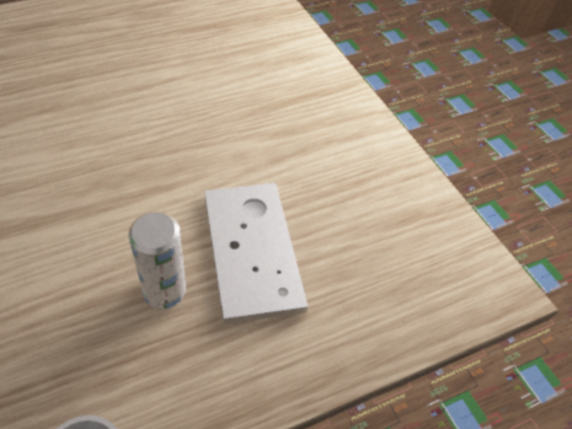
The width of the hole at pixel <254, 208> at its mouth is 34 mm.
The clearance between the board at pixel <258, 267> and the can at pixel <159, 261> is 40 mm.
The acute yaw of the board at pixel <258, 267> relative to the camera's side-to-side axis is 78 deg.
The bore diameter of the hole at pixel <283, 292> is 13 mm.
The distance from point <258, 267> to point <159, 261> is 156 mm.
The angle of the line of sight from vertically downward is 36 deg.
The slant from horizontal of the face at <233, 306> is 0 deg.
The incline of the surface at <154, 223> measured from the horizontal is 0 deg.
